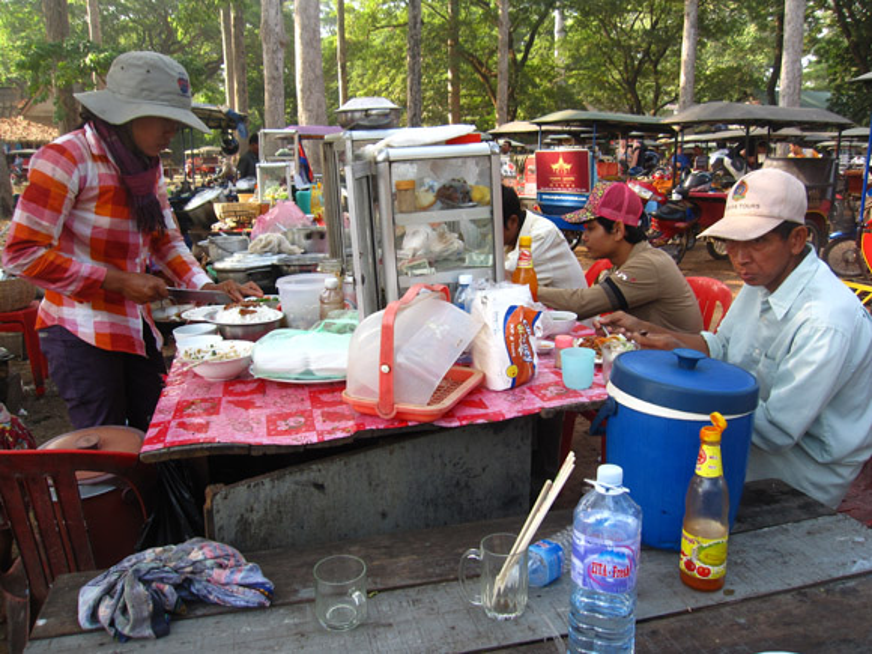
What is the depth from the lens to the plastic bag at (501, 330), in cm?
207.2
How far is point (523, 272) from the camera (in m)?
2.721
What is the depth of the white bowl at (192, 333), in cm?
268.2
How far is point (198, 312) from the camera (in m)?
2.908
